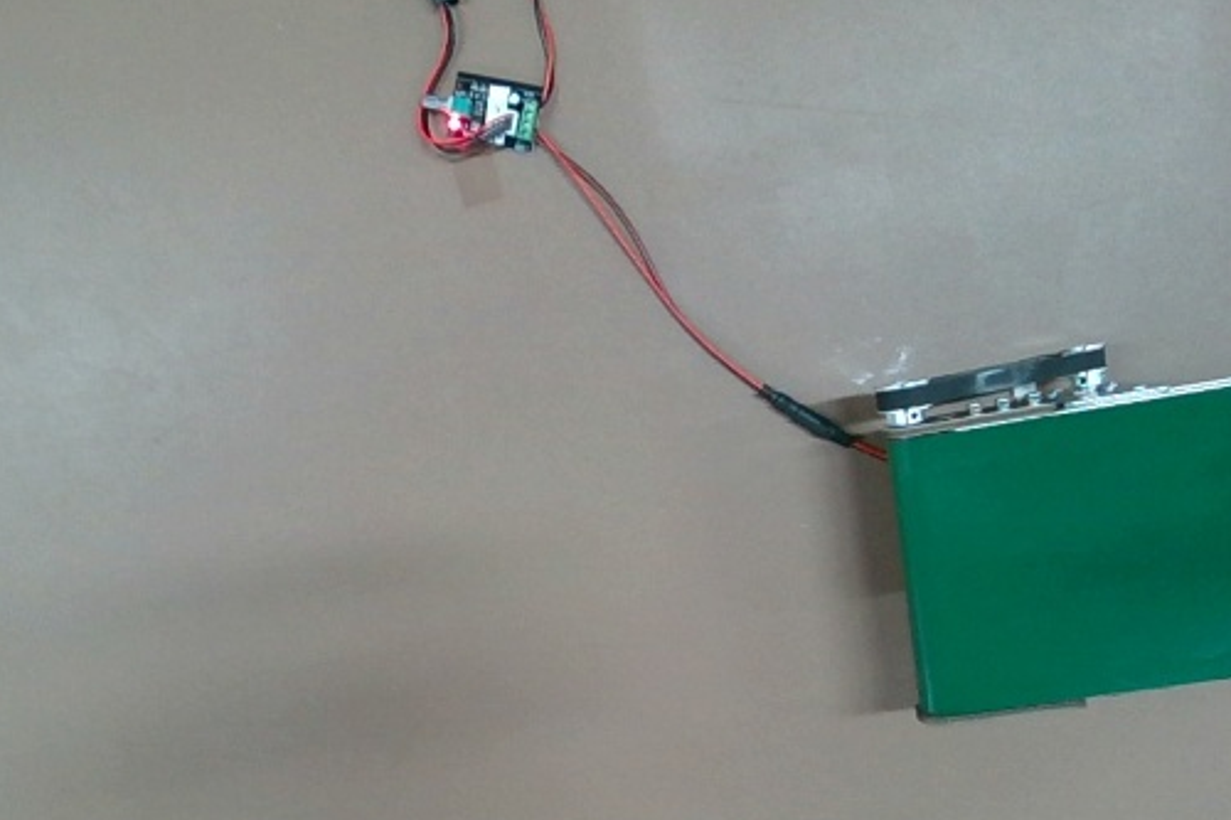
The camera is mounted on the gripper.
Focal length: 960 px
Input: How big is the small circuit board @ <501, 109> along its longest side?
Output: approx. 4.9 cm
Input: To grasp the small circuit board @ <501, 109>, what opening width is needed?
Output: approx. 3.4 cm
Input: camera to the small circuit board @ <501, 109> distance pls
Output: approx. 52.4 cm
